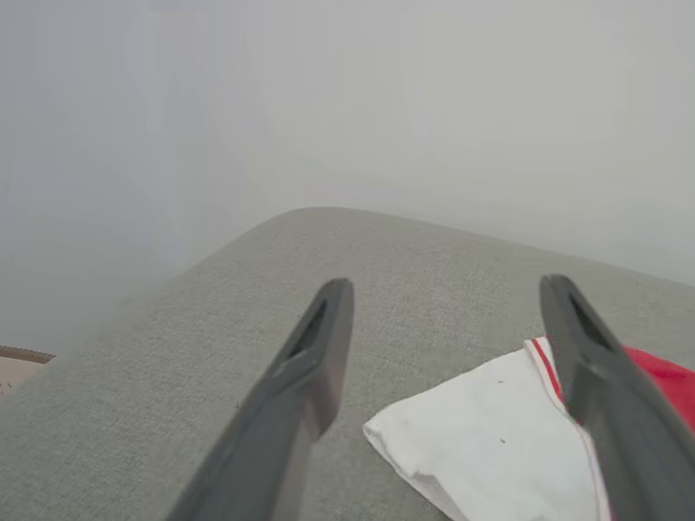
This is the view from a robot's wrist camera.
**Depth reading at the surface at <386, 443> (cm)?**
26.7 cm

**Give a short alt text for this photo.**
Open gripper above red and white fabric

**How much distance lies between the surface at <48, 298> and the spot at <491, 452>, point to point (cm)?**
71.0 cm

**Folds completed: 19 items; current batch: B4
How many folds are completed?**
19 items have been folded.

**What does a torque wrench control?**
How tightly a fastener is turned

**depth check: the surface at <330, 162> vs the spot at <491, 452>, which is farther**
the surface at <330, 162>

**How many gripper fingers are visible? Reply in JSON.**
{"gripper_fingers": 2}

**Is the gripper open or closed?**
The gripper is open.

